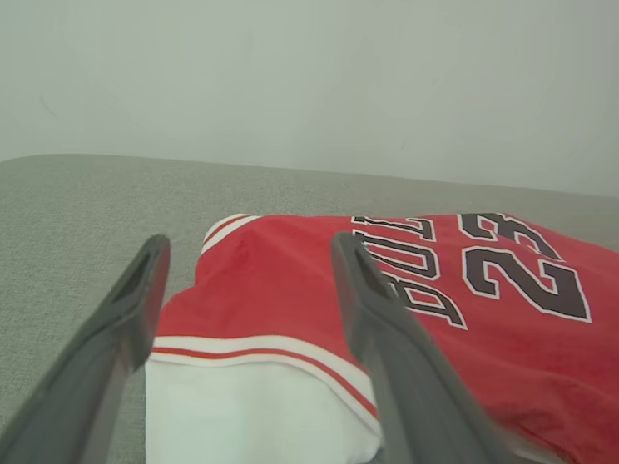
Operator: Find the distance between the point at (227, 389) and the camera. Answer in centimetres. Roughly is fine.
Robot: 21 centimetres
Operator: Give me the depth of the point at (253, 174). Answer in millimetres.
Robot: 469 millimetres
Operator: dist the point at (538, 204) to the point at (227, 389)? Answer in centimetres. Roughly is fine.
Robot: 45 centimetres
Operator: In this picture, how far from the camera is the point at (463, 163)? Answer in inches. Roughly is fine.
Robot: 28 inches
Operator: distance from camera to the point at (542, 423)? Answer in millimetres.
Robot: 213 millimetres
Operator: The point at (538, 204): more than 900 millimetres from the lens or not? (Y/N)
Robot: N
